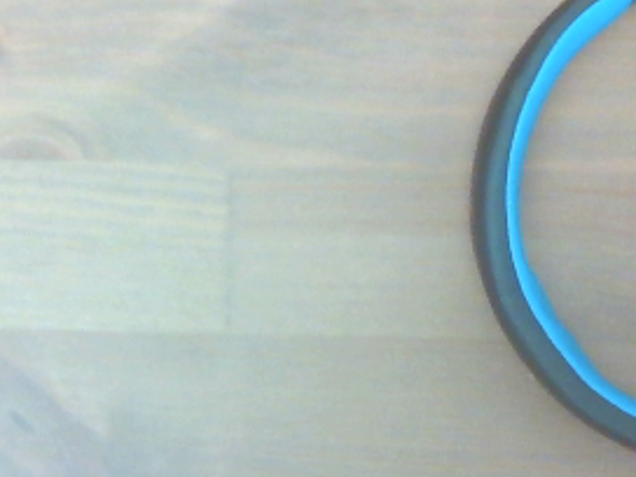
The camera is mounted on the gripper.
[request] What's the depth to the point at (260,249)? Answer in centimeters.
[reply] That's 37.3 cm.
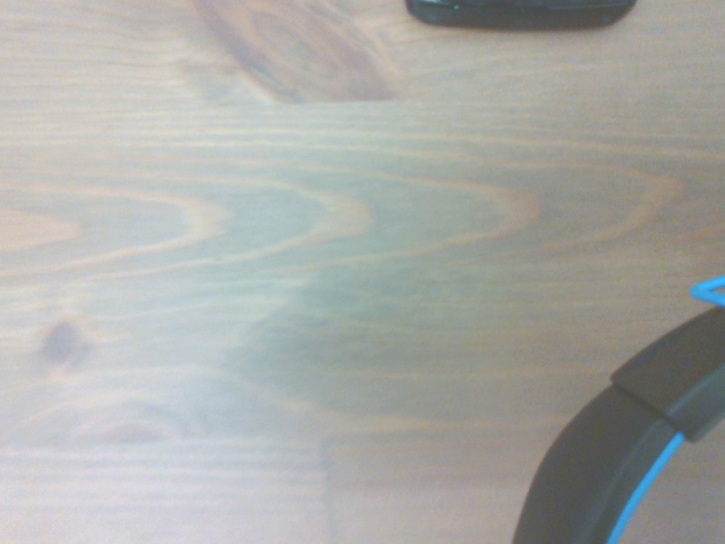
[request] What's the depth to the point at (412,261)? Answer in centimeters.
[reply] That's 19.0 cm.
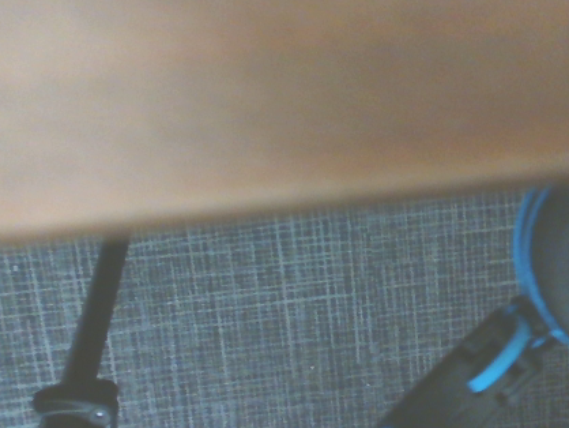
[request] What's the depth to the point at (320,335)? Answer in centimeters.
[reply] That's 85.9 cm.
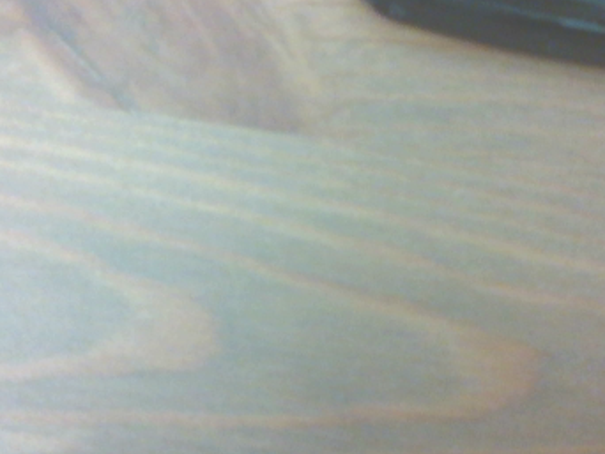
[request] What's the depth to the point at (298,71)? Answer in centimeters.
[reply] That's 15.5 cm.
